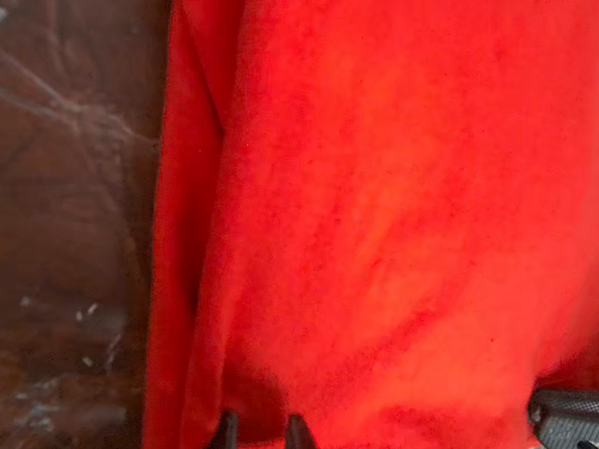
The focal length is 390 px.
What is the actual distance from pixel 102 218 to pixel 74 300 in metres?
0.02

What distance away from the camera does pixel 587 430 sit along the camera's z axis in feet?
0.60

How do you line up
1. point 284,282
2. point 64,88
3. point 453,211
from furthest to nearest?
point 453,211 > point 284,282 > point 64,88

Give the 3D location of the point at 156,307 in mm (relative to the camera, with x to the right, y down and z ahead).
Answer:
(-31, 17, 83)

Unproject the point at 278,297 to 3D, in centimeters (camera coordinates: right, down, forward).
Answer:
(-0.5, 1.6, 9.2)

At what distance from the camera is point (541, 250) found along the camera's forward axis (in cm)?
15.4

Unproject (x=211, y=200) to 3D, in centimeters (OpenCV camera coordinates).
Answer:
(-1.9, -0.5, 8.3)

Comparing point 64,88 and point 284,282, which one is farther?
point 284,282

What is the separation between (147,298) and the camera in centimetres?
8.4

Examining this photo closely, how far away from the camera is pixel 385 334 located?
11.3 centimetres

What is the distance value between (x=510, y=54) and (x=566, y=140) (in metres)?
0.05

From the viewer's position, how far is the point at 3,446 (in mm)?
70

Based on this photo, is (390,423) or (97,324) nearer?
(97,324)

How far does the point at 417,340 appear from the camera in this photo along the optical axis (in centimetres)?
12.1

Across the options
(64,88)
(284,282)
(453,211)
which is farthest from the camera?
(453,211)

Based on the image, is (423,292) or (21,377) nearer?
(21,377)

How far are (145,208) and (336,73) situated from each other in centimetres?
5.0

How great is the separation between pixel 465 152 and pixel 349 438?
83 mm

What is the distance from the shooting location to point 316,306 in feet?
0.32

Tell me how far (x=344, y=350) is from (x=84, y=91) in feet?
0.28

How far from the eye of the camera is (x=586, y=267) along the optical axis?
0.20 m

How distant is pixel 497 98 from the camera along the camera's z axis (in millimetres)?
120

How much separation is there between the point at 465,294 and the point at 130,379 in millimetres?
100
